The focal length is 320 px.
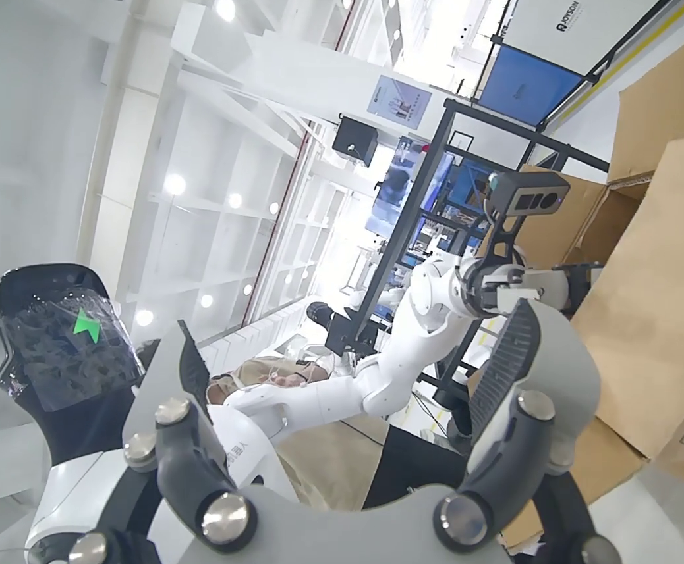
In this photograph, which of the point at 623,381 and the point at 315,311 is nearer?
the point at 623,381

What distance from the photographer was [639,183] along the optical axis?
331 millimetres

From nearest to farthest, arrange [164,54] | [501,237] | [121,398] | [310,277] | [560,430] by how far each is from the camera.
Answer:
[560,430] → [501,237] → [121,398] → [164,54] → [310,277]

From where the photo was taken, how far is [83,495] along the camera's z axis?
361 mm

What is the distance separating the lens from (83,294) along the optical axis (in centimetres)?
47.2

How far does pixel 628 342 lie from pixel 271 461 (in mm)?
473

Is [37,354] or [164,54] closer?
[37,354]

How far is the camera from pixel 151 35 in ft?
9.523

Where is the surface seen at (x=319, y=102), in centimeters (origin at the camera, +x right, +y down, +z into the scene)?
(-27.2, -200.7, 355.6)

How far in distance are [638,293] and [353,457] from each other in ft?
3.182

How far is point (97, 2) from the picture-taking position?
2.519 m

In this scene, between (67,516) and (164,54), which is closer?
(67,516)

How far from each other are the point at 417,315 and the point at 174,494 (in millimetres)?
436

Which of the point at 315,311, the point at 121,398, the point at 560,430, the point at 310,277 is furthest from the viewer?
the point at 310,277

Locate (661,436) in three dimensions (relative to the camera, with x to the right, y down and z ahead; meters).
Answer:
(0.215, 0.105, 0.188)

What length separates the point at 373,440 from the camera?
3.495ft

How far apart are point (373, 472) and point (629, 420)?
932 millimetres

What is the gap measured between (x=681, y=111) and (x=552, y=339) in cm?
37.7

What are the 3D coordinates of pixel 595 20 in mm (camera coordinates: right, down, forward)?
(2007, -2091, 2210)

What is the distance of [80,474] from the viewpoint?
38.6cm

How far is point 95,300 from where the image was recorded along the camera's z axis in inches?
19.17

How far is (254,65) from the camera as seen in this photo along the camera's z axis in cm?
359.4

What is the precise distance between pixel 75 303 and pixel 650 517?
77.1 cm
